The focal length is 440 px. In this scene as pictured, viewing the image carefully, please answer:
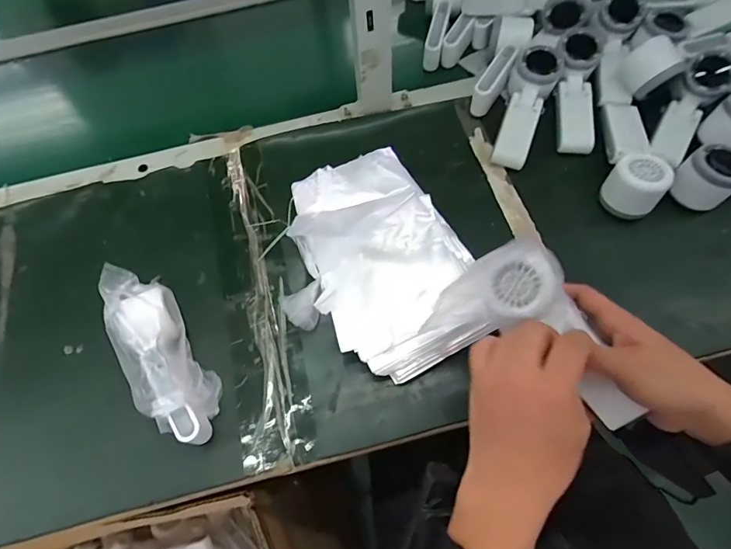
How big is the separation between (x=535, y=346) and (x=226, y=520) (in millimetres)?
623

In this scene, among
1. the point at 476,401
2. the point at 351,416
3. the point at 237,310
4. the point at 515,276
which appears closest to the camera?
the point at 476,401

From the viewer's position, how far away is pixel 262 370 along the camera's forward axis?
457mm

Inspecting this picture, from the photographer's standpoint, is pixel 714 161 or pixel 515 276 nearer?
pixel 515 276

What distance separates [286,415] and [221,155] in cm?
35.6

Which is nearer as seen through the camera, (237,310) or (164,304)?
(164,304)

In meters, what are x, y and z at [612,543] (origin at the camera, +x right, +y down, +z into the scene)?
(0.271, 0.296, 0.492)

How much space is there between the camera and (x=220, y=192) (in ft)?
1.827

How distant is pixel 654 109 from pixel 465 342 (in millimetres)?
387

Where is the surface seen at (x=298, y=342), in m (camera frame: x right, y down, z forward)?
(-0.072, 0.073, 0.466)

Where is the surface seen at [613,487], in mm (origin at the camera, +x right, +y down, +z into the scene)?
(275, 236, 496)

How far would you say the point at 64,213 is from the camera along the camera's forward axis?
21.69 inches

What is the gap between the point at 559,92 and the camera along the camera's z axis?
562 millimetres

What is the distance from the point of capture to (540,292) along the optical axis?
0.353m

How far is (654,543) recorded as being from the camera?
480mm

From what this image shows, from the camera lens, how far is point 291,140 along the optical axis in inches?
22.14

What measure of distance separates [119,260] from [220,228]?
4.81 inches

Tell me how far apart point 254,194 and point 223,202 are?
42 mm

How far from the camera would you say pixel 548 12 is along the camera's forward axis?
0.592m

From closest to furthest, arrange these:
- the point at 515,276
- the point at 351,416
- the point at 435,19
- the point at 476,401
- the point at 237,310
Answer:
the point at 476,401
the point at 515,276
the point at 351,416
the point at 237,310
the point at 435,19

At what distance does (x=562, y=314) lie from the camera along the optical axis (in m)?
0.352

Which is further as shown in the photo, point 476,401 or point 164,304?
point 164,304

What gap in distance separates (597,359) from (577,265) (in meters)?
0.248
